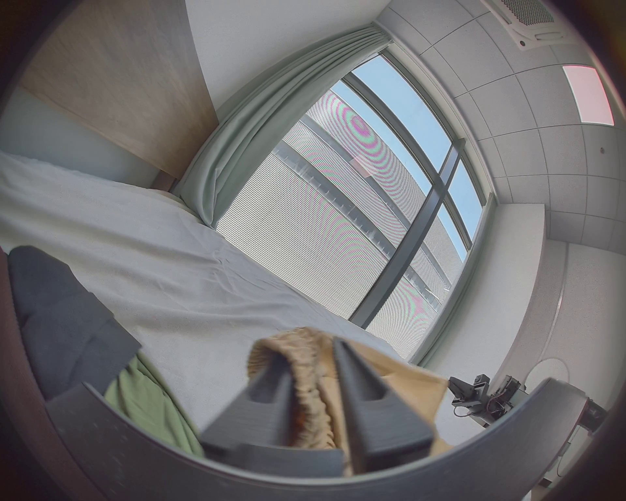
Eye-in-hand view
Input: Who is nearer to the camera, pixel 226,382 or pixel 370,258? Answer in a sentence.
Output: Weighing pixel 226,382 against pixel 370,258 for camera distance, the nearer is pixel 226,382.
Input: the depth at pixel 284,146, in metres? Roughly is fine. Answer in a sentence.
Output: Looking through the camera, pixel 284,146 is about 0.97m away.
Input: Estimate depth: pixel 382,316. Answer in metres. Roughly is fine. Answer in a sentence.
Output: From where the picture was taken, pixel 382,316 is about 1.36m away.
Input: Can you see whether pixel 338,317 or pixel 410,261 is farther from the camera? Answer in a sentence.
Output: Between pixel 338,317 and pixel 410,261, the one lying at greater depth is pixel 410,261.
